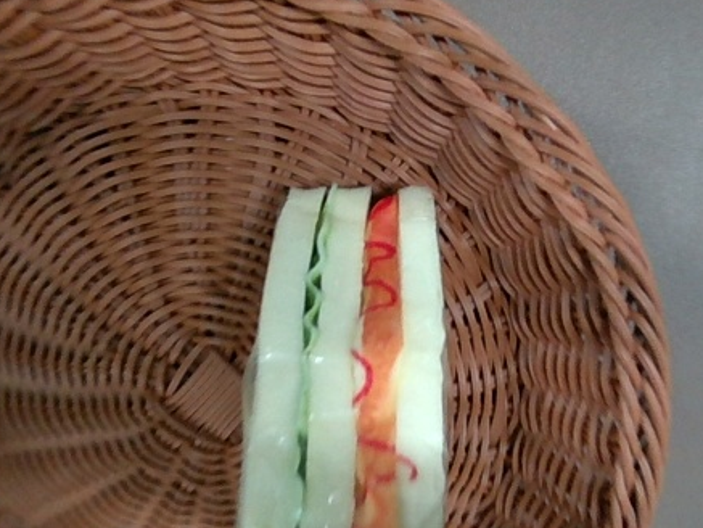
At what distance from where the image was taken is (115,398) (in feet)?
0.769

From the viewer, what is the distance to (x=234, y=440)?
0.233 m

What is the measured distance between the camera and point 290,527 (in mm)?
147

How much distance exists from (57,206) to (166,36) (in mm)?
74

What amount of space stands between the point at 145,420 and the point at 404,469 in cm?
12.2

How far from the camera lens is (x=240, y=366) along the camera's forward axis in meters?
0.227

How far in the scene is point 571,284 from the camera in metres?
0.182

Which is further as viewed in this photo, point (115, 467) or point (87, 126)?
point (115, 467)

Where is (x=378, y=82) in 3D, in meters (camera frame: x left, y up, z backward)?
(-0.008, 0.052, -0.184)

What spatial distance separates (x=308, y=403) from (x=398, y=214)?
0.208 ft

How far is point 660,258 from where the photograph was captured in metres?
0.219

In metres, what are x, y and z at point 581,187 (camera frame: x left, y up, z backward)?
(-0.063, 0.021, -0.167)

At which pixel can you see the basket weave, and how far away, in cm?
(69, 272), 22.6 cm

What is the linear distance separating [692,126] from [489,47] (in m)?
0.096

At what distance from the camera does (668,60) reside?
208 millimetres

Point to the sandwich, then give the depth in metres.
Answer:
(346,446), 0.151 metres

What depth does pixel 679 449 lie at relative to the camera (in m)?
0.231

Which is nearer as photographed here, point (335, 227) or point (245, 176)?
point (335, 227)
